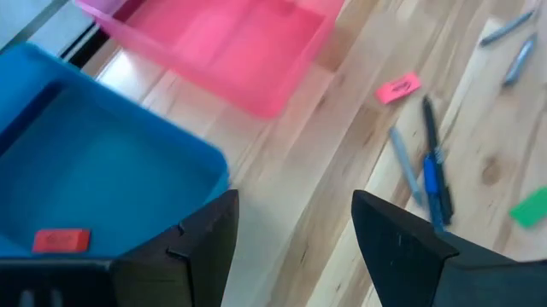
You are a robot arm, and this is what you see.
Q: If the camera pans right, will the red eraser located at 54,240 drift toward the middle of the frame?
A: no
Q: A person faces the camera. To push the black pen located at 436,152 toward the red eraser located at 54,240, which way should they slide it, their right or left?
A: right
